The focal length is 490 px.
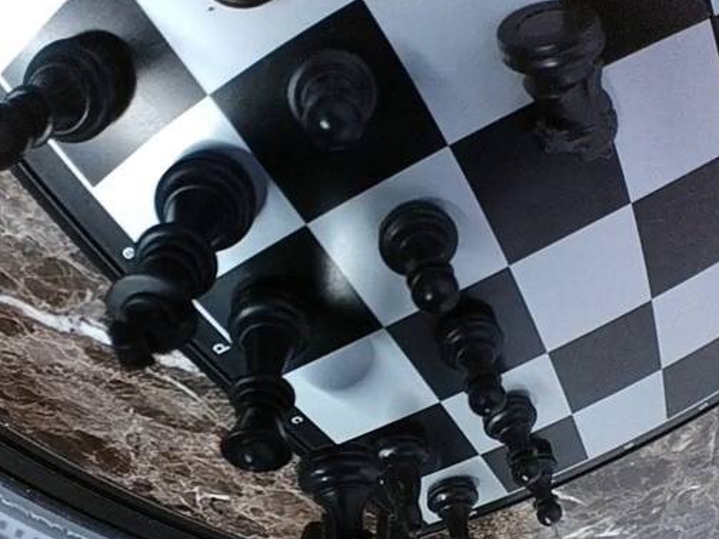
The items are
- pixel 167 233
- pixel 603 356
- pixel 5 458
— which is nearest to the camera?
pixel 167 233

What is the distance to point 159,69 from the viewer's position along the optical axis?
7.7cm

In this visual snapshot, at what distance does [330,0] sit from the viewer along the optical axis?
2.89 inches

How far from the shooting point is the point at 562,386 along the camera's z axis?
128mm

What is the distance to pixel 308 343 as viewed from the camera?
0.113m

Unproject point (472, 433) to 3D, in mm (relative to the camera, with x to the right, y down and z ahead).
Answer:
(33, 48, 136)

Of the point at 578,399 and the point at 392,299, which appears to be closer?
the point at 392,299

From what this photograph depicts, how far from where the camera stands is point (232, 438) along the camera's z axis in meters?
0.076

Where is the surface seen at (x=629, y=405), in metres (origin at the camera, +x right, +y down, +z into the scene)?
(0.086, 0.042, 0.136)

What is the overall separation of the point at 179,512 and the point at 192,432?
6.3 cm

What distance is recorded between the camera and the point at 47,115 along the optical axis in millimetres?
61

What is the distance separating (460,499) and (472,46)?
0.436 feet

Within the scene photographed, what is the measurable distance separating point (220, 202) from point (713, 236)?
0.115 meters

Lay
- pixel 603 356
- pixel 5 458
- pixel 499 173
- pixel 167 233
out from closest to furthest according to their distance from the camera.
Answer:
pixel 167 233 → pixel 499 173 → pixel 603 356 → pixel 5 458

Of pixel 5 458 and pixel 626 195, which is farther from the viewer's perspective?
pixel 5 458

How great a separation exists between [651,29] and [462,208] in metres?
0.054

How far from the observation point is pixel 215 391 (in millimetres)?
144

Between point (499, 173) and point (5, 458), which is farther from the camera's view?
point (5, 458)

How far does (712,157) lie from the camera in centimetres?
9.0

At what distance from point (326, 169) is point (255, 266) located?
0.026m

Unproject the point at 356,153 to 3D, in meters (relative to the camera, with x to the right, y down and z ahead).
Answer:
(0.000, -0.021, 0.089)

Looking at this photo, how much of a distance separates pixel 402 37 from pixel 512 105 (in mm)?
24

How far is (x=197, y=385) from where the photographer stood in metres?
0.143
